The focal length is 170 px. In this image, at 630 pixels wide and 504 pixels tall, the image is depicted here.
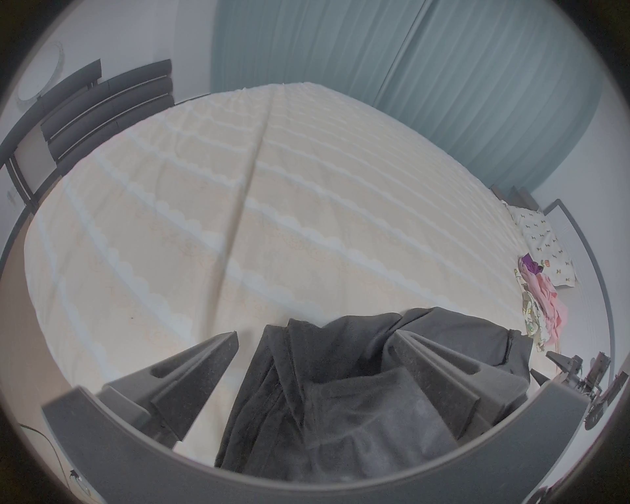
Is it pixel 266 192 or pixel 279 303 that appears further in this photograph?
pixel 266 192

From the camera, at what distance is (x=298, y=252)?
17.4 cm

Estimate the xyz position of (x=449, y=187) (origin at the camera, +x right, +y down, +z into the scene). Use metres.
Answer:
(0.437, -0.212, 0.442)

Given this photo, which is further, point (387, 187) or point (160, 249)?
point (387, 187)

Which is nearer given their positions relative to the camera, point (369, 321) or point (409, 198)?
point (369, 321)

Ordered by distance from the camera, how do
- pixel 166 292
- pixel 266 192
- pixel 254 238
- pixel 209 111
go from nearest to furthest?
pixel 166 292 → pixel 254 238 → pixel 266 192 → pixel 209 111

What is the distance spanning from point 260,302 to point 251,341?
3.3cm

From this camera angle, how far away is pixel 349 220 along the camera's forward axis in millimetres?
219

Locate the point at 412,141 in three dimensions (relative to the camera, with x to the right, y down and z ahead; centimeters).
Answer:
(42.8, -48.1, 59.7)

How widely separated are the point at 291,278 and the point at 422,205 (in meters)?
0.31

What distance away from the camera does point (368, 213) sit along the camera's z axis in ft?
0.78

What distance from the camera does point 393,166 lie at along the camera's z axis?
1.184 feet

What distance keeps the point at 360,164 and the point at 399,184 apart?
9.4 cm

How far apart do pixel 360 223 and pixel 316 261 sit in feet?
0.29

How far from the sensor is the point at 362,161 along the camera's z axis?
0.32 metres

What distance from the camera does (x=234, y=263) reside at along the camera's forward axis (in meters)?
0.15

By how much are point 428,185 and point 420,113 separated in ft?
3.69

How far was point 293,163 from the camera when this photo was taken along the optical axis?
25.0cm

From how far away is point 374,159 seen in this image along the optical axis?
347mm

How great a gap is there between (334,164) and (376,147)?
207 mm

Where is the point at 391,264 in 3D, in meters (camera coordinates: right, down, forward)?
(0.096, 0.016, 0.202)

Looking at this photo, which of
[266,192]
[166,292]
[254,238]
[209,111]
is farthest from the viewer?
[209,111]

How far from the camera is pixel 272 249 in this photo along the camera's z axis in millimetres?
168
